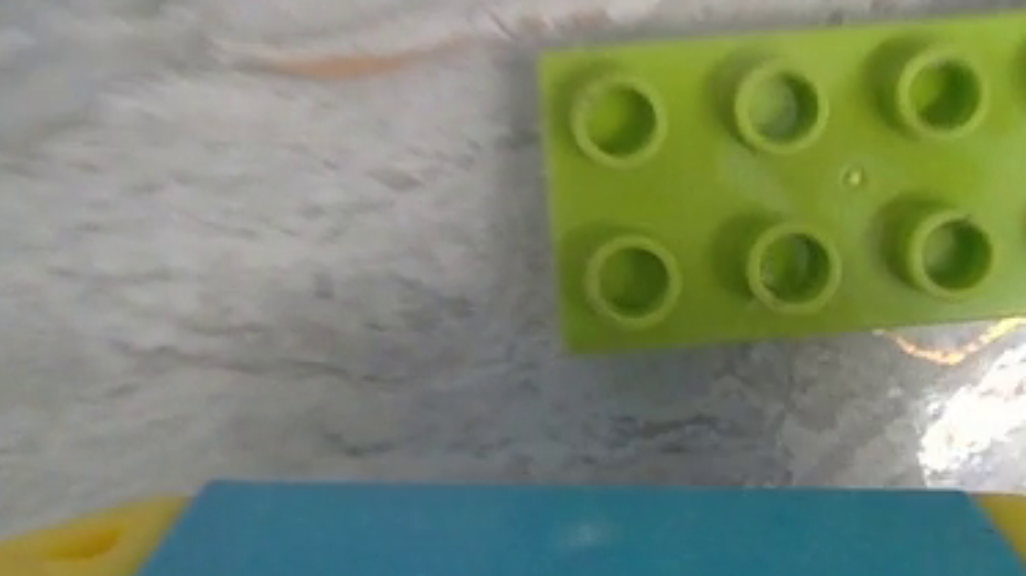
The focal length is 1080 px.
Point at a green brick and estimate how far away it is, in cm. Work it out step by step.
Position in the image: (758, 185)
Endpoints: (842, 29), (866, 327)
Apparent size = sqrt((866 - 842)^2 + (327 - 29)^2) = 299 px
Actual size: about 3.1 cm
Depth = focal length * actual size / apparent size = 1080 * 3.1 / 299 = 11.2 cm
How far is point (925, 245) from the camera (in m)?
0.111
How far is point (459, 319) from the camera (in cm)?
12.1
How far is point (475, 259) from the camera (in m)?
0.121
